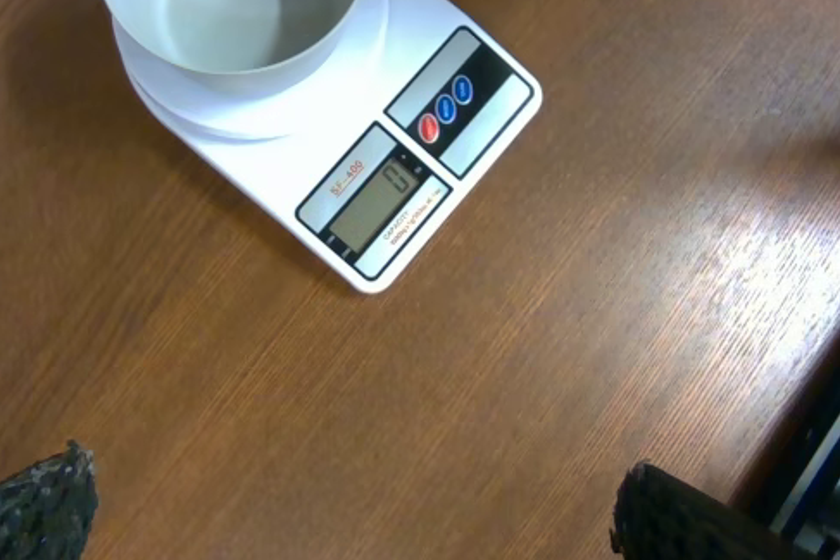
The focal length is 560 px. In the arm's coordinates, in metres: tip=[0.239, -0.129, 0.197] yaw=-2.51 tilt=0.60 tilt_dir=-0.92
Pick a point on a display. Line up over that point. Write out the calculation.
Display: pixel (392, 185)
Going straight down, the gripper lands at: (367, 409)
Offset right in the picture ≈ 0.012 m
Offset up in the picture ≈ 0.119 m
Picture right, in the arm's axes = (cos(yaw), sin(yaw)) = (cos(-2.51), sin(-2.51)) = (-0.807, -0.590)
Picture up, in the arm's axes = (-sin(yaw), cos(yaw)) = (0.590, -0.807)
Move = offset right · picture right + offset up · picture up = 0.012 · (-0.807, -0.590) + 0.119 · (0.590, -0.807) = (0.061, -0.103) m
Goal = tip + move = (0.239, -0.129) + (0.061, -0.103) = (0.300, -0.232) m
Distance to move = √(0.061² + (-0.103)²) = 0.120 m
Lined up before the move (within 0.02 m)? 0.120 ≥ 0.02, so no
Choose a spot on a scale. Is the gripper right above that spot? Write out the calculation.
Scale: pixel (357, 152)
Going straight down, the gripper lands at: (367, 409)
Offset right in the picture ≈ -0.006 m
Offset up in the picture ≈ 0.134 m
Picture right, in the arm's axes = (cos(yaw), sin(yaw)) = (cos(-2.51), sin(-2.51)) = (-0.807, -0.590)
Picture up, in the arm's axes = (-sin(yaw), cos(yaw)) = (0.590, -0.807)
Move = offset right · picture right + offset up · picture up = -0.006 · (-0.807, -0.590) + 0.134 · (0.590, -0.807) = (0.084, -0.105) m
Goal = tip + move = (0.239, -0.129) + (0.084, -0.105) = (0.323, -0.234) m
Distance to move = √(0.084² + (-0.105)²) = 0.134 m
Lined up (within 0.02 m)? 0.134 ≥ 0.02, so no
